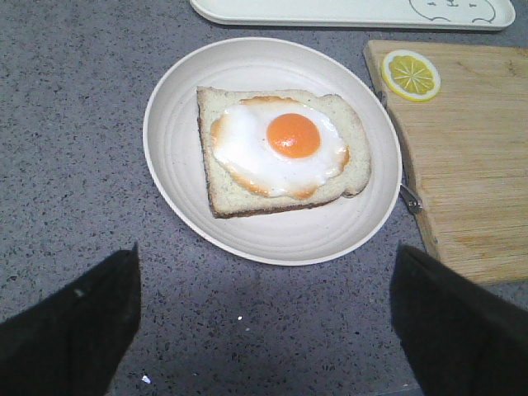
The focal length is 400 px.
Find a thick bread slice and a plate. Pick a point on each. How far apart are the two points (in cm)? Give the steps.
Thick bread slice: pixel (229, 200), depth ≈ 28.5 cm
Plate: pixel (305, 237), depth ≈ 29.6 cm
Offset across the image ≈ 6.1 cm
Depth offset = 29.6 - 28.5 = 1.1 cm
Straight-line distance = √(offset across the image² + depth offset²) = √(6.1² + 1.1²) = 6.2 cm
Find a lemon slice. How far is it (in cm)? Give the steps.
Position in the image: (409, 73)
Edges: (382, 61), (439, 89)
Apparent size = √((439 - 382)² + (89 - 61)²) = 64 px
Physical size ≈ 6.1 cm
Distance = focal length × physical size / apparent size = 400 × 6.1 / 64 = 38.1 cm
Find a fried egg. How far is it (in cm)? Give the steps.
Position in the image: (277, 144)
Edges: (243, 99), (313, 192)
Apparent size = √((313 - 243)² + (192 - 99)²) = 116 px
Physical size ≈ 9.1 cm
Distance = focal length × physical size / apparent size = 400 × 9.1 / 116 = 31.4 cm
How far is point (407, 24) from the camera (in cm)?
43.4
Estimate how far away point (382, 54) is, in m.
0.39
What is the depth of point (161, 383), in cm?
24.0
